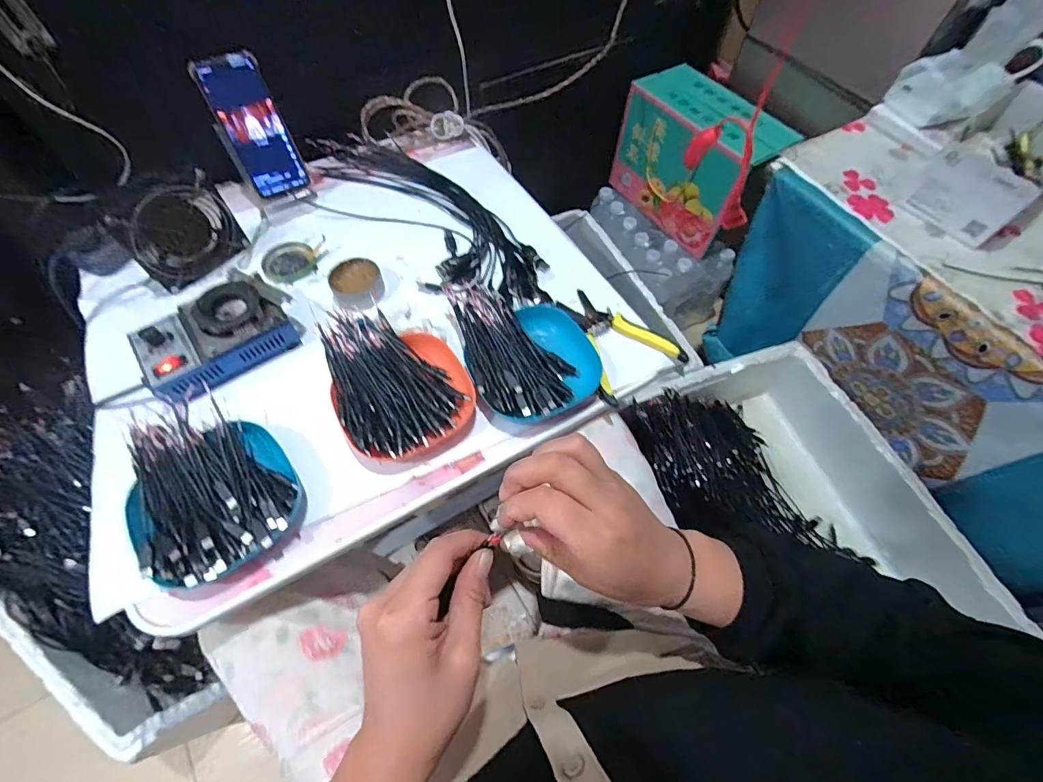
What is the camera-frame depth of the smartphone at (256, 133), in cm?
60.8
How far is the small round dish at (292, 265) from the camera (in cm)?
59.9
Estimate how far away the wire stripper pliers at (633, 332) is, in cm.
54.1
